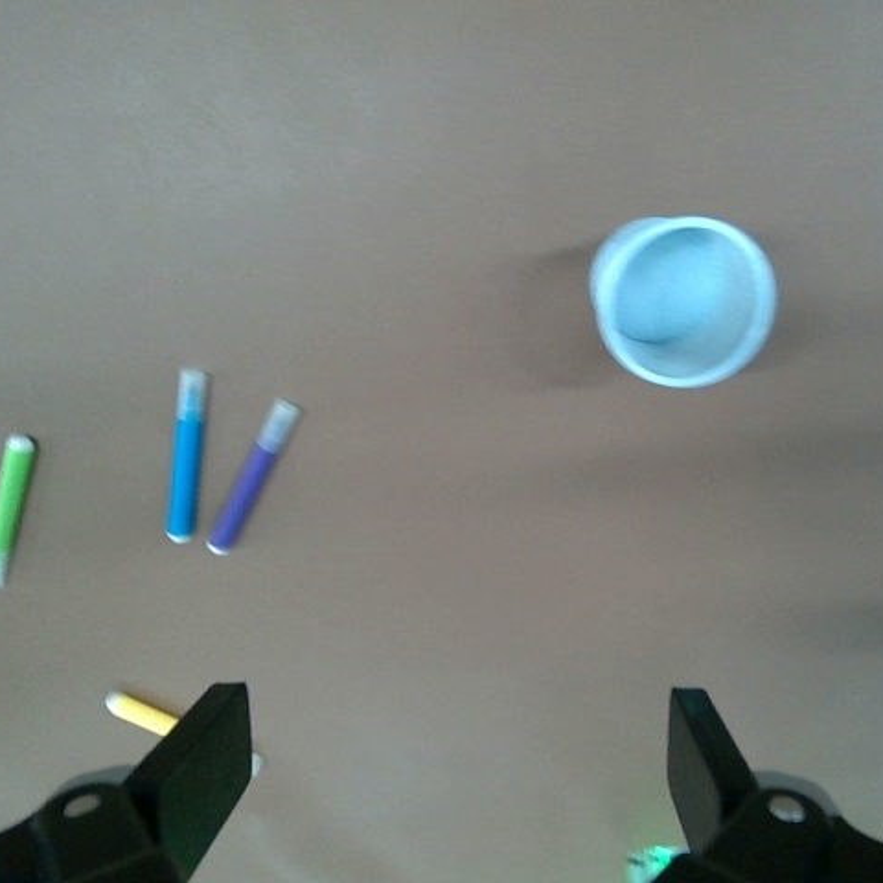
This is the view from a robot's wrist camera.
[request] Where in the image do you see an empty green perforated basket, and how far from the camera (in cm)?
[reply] There isn't an empty green perforated basket in this view.
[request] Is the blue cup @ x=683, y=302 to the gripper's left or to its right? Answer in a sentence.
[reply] I'd say right.
